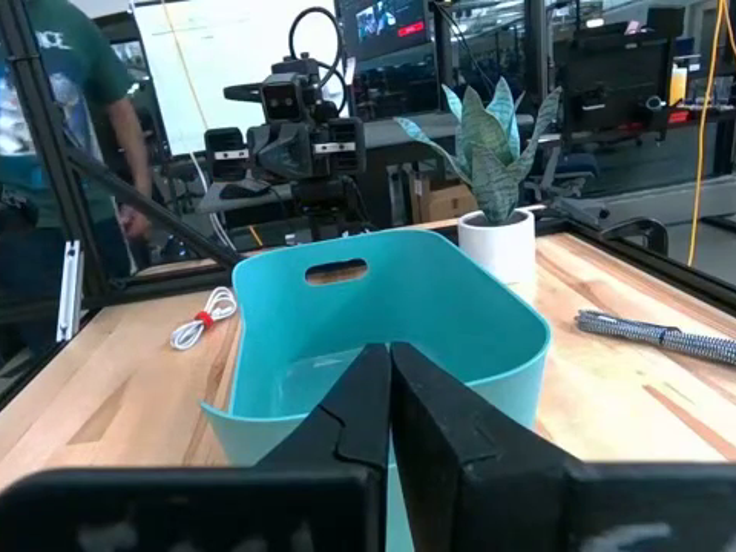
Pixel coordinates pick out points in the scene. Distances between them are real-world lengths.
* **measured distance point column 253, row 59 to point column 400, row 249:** 277 centimeters
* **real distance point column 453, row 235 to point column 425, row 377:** 74 centimeters
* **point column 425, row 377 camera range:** 8 centimeters
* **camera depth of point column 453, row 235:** 81 centimeters
